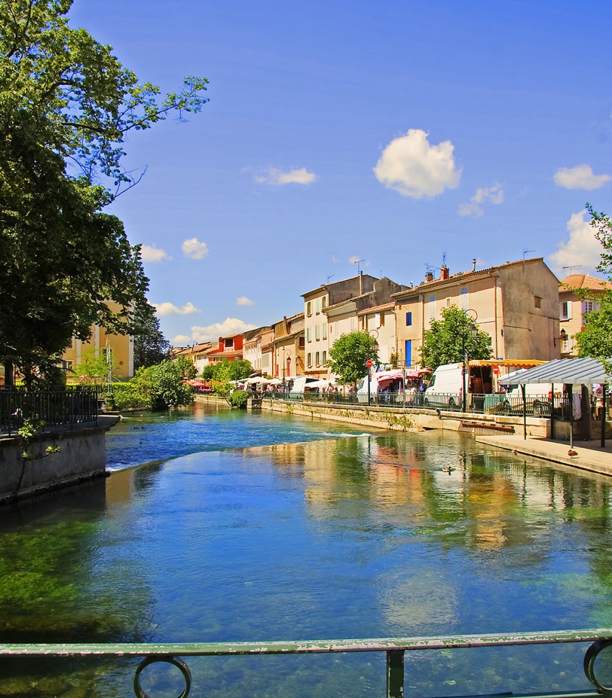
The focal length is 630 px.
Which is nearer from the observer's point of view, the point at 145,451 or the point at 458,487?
the point at 458,487

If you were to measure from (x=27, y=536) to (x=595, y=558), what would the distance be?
31.3 feet

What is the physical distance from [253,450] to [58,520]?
15140mm

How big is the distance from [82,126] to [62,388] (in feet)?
22.4

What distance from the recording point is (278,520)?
42.1ft

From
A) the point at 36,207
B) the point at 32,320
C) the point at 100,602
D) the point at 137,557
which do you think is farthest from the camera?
the point at 32,320

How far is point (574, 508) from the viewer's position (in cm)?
1338

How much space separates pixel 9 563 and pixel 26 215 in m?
6.59

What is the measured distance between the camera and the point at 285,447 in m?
28.8

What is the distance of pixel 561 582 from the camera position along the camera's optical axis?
28.0 ft

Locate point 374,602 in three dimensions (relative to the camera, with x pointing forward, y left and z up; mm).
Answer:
(7906, -861, -3187)

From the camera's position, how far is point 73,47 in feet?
40.0

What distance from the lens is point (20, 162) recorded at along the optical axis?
11438 mm

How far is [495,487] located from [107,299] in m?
10.9

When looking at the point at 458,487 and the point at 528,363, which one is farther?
the point at 528,363

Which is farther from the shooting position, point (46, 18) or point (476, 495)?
point (476, 495)

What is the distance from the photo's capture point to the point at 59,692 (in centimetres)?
572

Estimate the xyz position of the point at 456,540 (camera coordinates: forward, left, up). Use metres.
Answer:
(10.95, -2.61, -3.33)

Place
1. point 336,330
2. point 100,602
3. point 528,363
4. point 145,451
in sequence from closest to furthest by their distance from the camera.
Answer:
point 100,602
point 145,451
point 528,363
point 336,330

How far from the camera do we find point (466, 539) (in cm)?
1100

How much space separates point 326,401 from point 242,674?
44581 millimetres

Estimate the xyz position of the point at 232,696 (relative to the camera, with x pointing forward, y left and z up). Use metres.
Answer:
(5.73, 0.66, -3.16)

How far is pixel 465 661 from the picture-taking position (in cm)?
634
